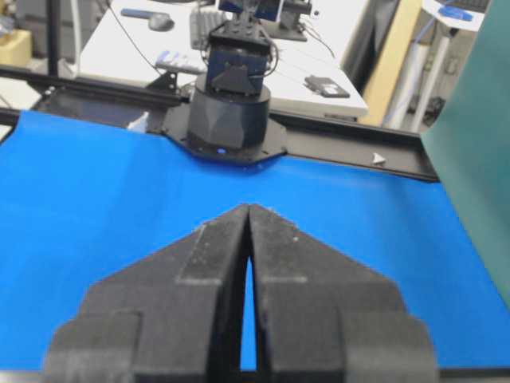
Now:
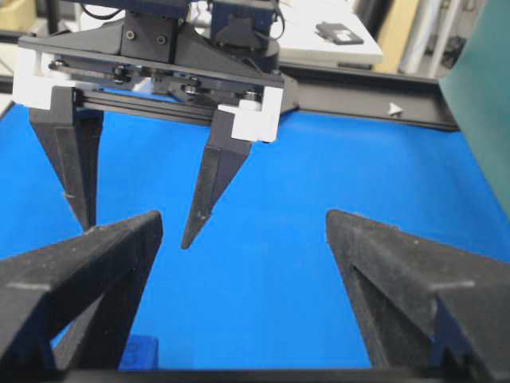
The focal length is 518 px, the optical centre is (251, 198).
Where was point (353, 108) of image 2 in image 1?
[338, 155]
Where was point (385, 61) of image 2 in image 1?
[370, 114]
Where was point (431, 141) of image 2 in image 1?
[412, 191]
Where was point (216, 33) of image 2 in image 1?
[212, 79]
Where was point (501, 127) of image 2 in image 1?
[478, 179]
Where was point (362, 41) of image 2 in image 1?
[349, 95]
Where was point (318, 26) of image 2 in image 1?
[306, 79]
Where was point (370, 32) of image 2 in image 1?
[356, 87]
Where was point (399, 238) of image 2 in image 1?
on the gripper
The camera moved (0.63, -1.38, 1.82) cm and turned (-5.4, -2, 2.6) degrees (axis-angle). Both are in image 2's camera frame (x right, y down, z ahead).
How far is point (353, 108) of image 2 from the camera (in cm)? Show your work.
In image 1: (338, 155)
Lens distortion: small
With the camera's turn undone = (338, 155) rotated by (5.4, 2, -2.6) degrees = (355, 100)
Shift in y = 100 - 108 = -8 px, too small to triangulate
Estimated depth ≈ 80.9 cm
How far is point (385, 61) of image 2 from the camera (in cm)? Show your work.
In image 1: (370, 114)
Lens distortion: small
With the camera's turn undone = (370, 114) rotated by (5.4, 2, -2.6) degrees = (387, 56)
Shift in y = 56 - 61 = -5 px, too small to triangulate
Estimated depth ≈ 234.1 cm
